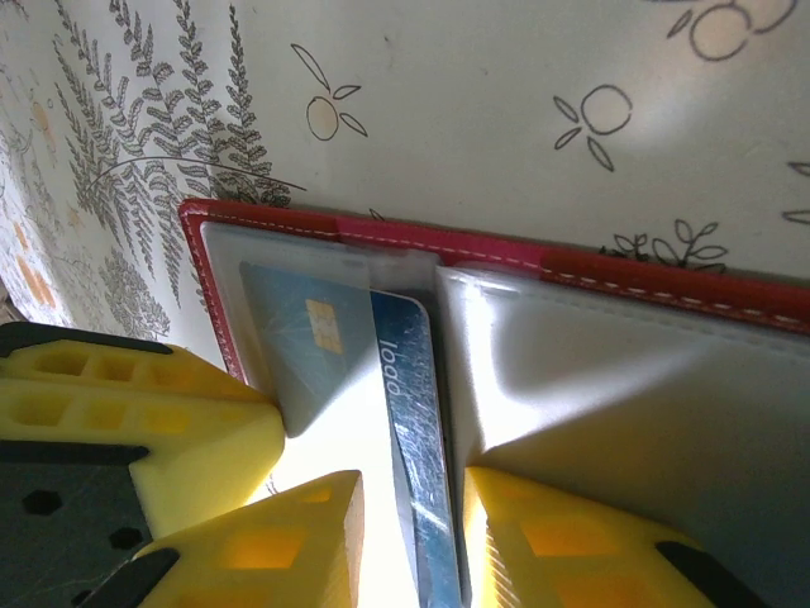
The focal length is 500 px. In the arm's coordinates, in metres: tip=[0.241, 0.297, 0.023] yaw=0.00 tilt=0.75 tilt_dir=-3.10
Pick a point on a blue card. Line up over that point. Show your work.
Blue card: at (411, 418)
Where the gripper would land: (433, 475)
Error right in the image ≈ -0.005 m
Error up in the image ≈ 0.012 m
Image right, in the arm's axes = (cos(yaw), sin(yaw)) = (cos(0.00), sin(0.00)) = (1.000, 0.000)
Image up, in the arm's axes = (-sin(yaw), cos(yaw)) = (0.000, 1.000)
Move = error right × image right + error up × image up = -0.005 × (1.000, 0.000) + 0.012 × (0.000, 1.000) = (-0.005, 0.012) m
New position = tip + move = (0.241, 0.297) + (-0.005, 0.012) = (0.236, 0.309) m
Length of the move = √((-0.005)² + 0.012²) = 0.013 m
Lined up to begin with (within 0.02 m)? 0.013 < 0.02, so yes
